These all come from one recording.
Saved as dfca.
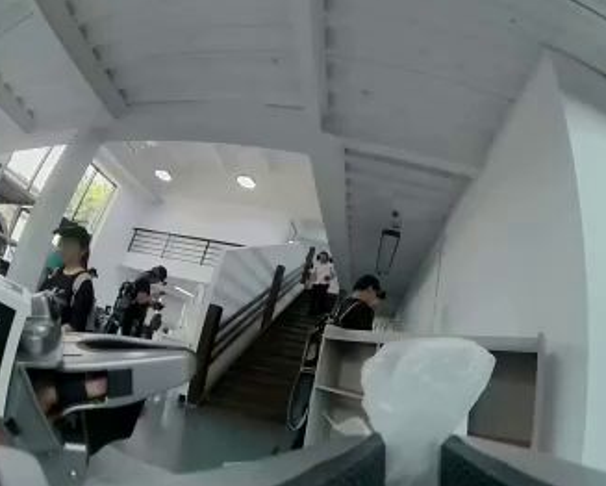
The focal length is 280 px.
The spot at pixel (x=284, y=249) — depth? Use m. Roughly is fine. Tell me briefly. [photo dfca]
Its depth is about 6.6 metres.

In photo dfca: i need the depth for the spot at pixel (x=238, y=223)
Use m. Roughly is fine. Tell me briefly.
The spot at pixel (x=238, y=223) sits about 9.1 metres away.

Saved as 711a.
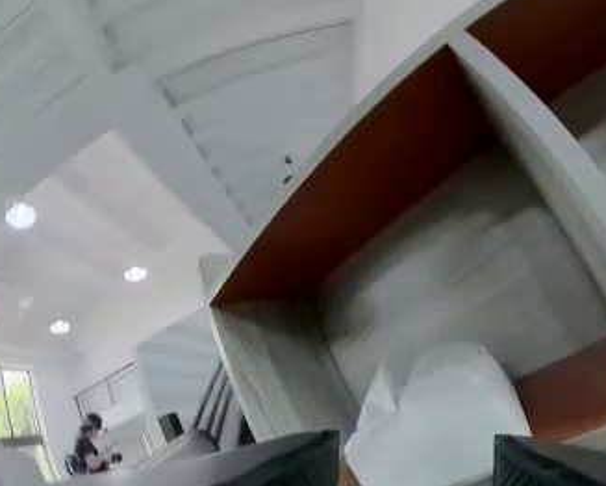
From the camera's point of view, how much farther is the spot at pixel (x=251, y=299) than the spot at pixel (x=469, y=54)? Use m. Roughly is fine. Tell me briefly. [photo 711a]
0.2 metres behind.

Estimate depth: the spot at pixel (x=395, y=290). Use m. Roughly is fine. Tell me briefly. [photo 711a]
0.3 metres.

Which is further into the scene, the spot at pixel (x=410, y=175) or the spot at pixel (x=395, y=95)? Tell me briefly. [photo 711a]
Probably the spot at pixel (x=410, y=175).

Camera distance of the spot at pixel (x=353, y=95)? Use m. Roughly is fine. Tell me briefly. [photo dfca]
About 1.9 metres from the camera.

